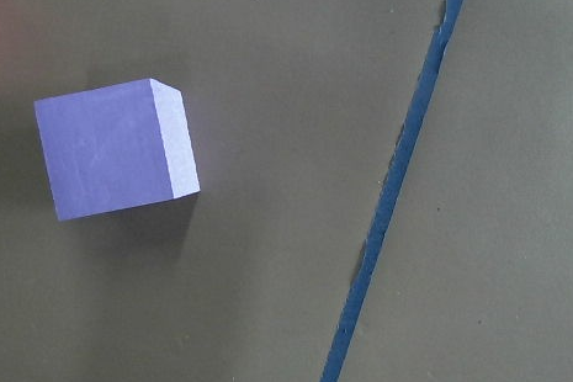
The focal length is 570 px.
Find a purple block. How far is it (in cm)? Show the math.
Position in the image: (116, 141)
Endpoints: (46, 161), (188, 133)
Span in the image = √((188 - 46)² + (161 - 133)²) = 145 px
Physical span ≈ 7.5 cm
Distance = focal length × physical span / span in the image = 570 × 7.5 / 145 = 29.5 cm
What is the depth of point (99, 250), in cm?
34.4
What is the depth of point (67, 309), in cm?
34.7
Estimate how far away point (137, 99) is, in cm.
27.7
